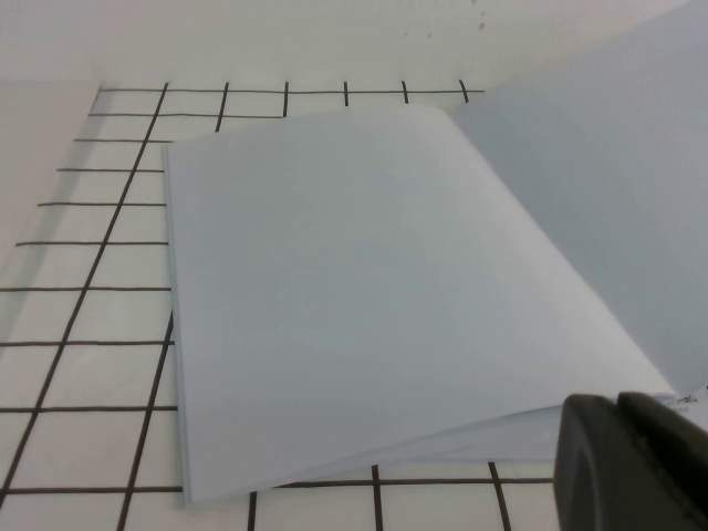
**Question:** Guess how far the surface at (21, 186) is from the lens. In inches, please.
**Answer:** 17.3 inches

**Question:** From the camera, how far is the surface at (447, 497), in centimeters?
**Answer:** 27.5 centimeters

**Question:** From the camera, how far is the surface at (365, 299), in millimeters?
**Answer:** 361 millimeters

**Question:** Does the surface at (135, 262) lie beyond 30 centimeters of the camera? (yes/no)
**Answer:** yes

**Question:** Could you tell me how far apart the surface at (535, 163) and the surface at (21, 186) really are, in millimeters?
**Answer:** 345 millimeters

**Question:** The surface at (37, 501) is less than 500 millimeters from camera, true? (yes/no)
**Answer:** yes

